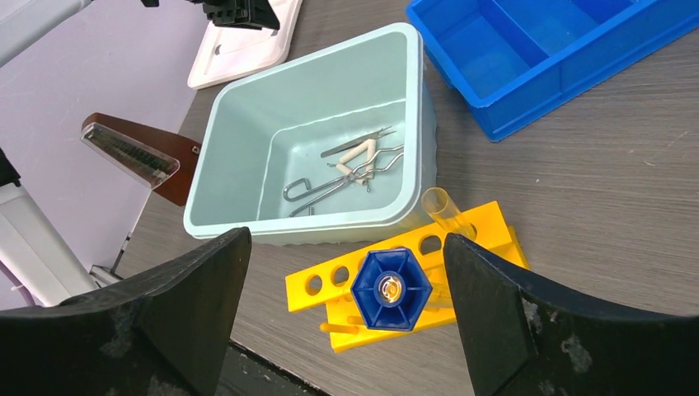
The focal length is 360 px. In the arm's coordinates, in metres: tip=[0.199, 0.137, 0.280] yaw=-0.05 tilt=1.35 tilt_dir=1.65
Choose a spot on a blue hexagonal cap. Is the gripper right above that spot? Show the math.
Blue hexagonal cap: at (391, 288)
Where the gripper would land: (423, 282)
Gap right in the picture ≈ -0.022 m
Gap up in the picture ≈ -0.001 m
Picture right, in the arm's axes = (cos(yaw), sin(yaw)) = (cos(-0.05), sin(-0.05)) = (0.999, -0.050)
Picture up, in the arm's axes = (-sin(yaw), cos(yaw)) = (0.050, 0.999)
Move = gap right × picture right + gap up × picture up = -0.022 × (0.999, -0.050) + (-0.001) × (0.050, 0.999) = (-0.022, 0.000) m
Goal = tip + move = (0.199, 0.137) + (-0.022, 0.000) = (0.177, 0.137) m
Distance to move = √((-0.022)² + 0.000²) = 0.022 m
Lined up (within 0.02 m)? 0.022 ≥ 0.02, so no
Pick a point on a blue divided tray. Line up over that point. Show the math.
Blue divided tray: at (523, 53)
Where the gripper would land: (423, 282)
Gap right in the picture ≈ 0.095 m
Gap up in the picture ≈ 0.290 m
Picture right, in the arm's axes = (cos(yaw), sin(yaw)) = (cos(-0.05), sin(-0.05)) = (0.999, -0.050)
Picture up, in the arm's axes = (-sin(yaw), cos(yaw)) = (0.050, 0.999)
Move = gap right × picture right + gap up × picture up = 0.095 × (0.999, -0.050) + 0.290 × (0.050, 0.999) = (0.109, 0.285) m
Goal = tip + move = (0.199, 0.137) + (0.109, 0.285) = (0.308, 0.422) m
Distance to move = √(0.109² + 0.285²) = 0.305 m
Lined up before the move (within 0.02 m)? 0.305 ≥ 0.02, so no
